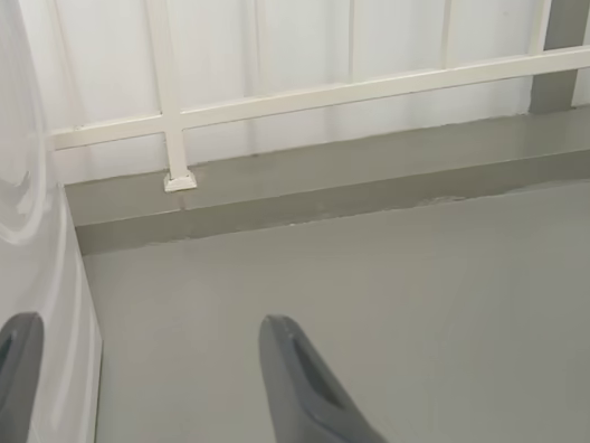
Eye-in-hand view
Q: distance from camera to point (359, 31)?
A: 131.3 cm
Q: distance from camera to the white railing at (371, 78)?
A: 133.9 cm
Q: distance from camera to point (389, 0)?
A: 130.7 cm
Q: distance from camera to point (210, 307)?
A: 97.3 cm
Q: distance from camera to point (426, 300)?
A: 99.5 cm
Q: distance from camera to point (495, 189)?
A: 135.0 cm
